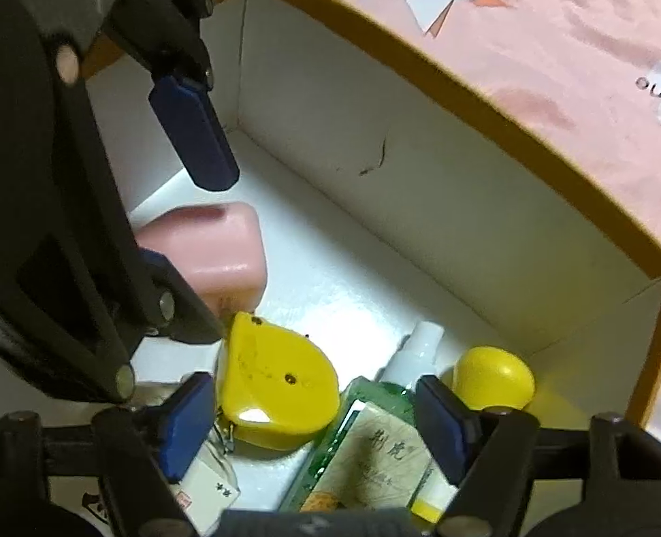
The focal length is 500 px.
Any yellow bulb-shaped bottle in view?
=> Yep
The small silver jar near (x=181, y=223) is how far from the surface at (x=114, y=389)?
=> Not found
Locate the yellow tape measure and estimate the distance from the camera (millimetres).
=> (x=274, y=384), 192 millimeters
How do the surface at (x=184, y=147) and the surface at (x=165, y=307) compare, which is closer to the camera?
=> The surface at (x=165, y=307)
Does the photo show a pink bottle?
=> Yep
